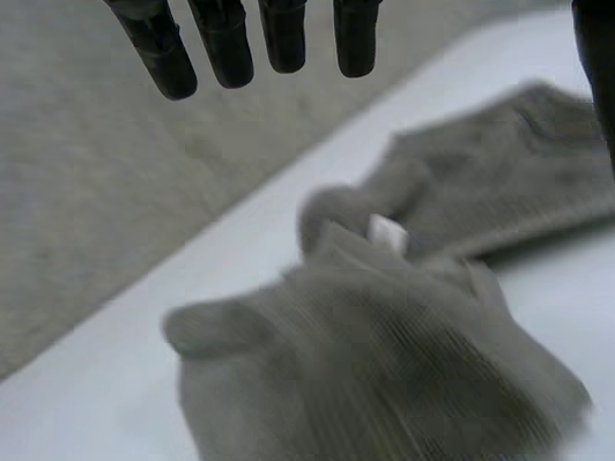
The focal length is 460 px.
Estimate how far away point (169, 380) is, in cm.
39.0
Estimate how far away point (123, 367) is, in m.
0.45
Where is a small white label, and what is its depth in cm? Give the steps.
Location: (386, 233)
Opposite edges: (383, 247), (393, 221)
Span in pixels = √((393 - 383)² + (247 - 221)²) = 28 px
Physical span ≈ 2.0 cm
Distance from the camera = focal length × physical span / span in pixels = 460 × 2.0 / 28 = 32.9 cm
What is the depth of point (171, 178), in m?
0.64
